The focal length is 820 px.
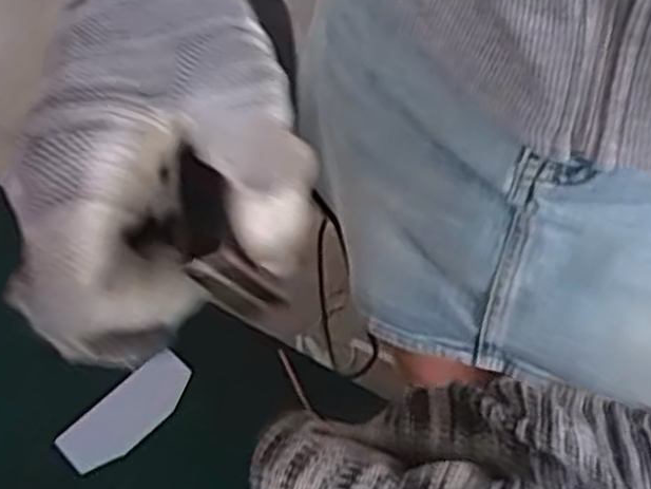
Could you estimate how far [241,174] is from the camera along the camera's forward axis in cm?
20.0

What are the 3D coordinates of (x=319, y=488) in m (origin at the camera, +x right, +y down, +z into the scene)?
(-0.001, 0.049, 0.165)

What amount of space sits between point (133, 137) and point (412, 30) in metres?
0.205

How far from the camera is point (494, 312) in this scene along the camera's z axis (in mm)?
490

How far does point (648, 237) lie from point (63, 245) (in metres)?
0.287

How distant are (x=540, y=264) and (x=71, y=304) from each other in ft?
0.999

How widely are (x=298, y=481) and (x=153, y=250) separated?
7.3 cm

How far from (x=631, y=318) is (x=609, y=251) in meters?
0.054

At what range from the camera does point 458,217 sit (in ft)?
1.453

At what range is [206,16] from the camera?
0.212 m

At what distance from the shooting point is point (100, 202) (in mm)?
193

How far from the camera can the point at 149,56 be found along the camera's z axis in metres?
0.206

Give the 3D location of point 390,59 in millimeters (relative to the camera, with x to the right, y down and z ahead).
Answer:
(32, -90, 398)

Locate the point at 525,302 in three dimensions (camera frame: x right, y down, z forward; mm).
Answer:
(115, 33, 469)

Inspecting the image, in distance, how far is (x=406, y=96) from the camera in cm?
40.9

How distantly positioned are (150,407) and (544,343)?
9.27 inches

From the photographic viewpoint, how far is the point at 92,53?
20.4 centimetres

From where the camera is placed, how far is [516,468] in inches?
6.92
